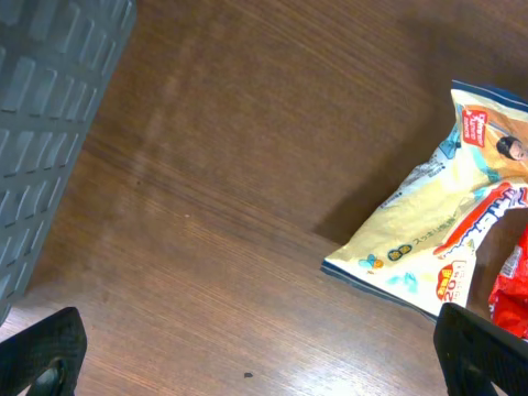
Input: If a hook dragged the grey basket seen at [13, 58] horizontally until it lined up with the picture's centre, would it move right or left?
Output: Right
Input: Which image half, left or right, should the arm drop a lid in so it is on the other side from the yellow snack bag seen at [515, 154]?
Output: Left
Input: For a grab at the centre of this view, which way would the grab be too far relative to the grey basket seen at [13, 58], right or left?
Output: Right
